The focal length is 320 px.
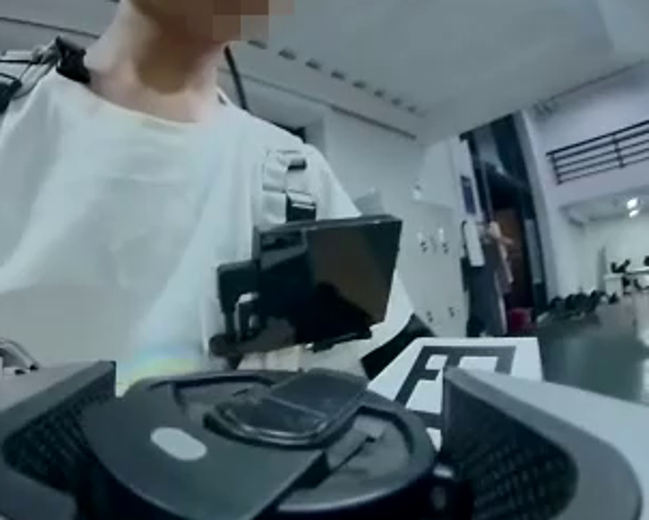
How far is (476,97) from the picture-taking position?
2.626 meters

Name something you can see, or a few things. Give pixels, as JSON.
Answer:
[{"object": "lid", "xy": [258, 480]}]

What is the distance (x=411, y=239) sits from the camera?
2051mm

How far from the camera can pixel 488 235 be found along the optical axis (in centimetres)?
302.3

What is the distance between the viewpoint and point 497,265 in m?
2.959

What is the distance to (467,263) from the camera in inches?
118.47

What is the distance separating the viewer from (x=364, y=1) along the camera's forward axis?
1484 mm

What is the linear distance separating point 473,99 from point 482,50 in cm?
71.0

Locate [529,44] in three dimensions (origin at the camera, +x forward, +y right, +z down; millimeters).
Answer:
(1852, 1533, -1479)

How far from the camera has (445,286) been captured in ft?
7.439

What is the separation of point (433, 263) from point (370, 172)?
1006mm

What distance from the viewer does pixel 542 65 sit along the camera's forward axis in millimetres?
2100

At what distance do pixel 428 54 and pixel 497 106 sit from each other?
0.916 meters

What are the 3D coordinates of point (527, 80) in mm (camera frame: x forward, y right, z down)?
(2243, 1726, -1411)
